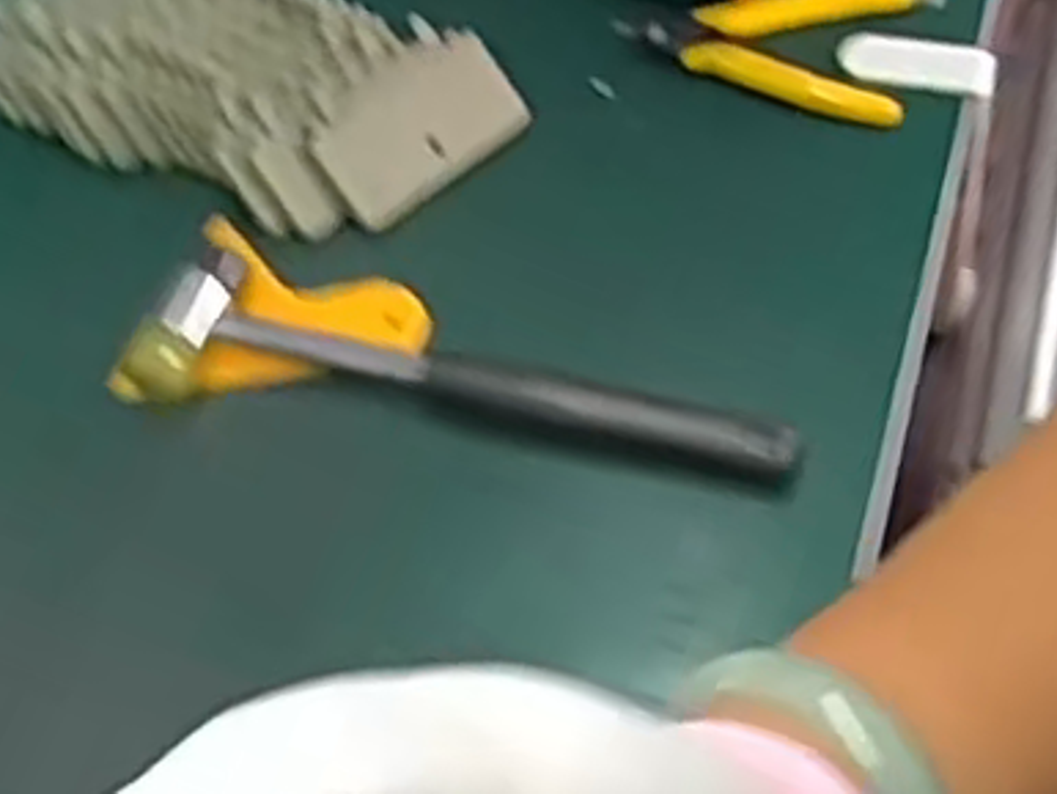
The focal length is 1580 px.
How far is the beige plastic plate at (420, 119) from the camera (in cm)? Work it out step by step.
Opposite edges: (330, 185), (498, 63)
Real span across the view: about 8.3 cm
Span in the image = sqrt((498 - 330)^2 + (185 - 63)^2) = 208 px
Depth = focal length * real span / span in the image = 1580 * 8.3 / 208 = 63.0 cm
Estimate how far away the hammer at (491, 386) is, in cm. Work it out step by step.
Opposite edges: (120, 356), (802, 446)
Real span across the view: about 24.4 cm
Span in the image = sqrt((802 - 120)^2 + (446 - 356)^2) = 688 px
Depth = focal length * real span / span in the image = 1580 * 24.4 / 688 = 56.0 cm
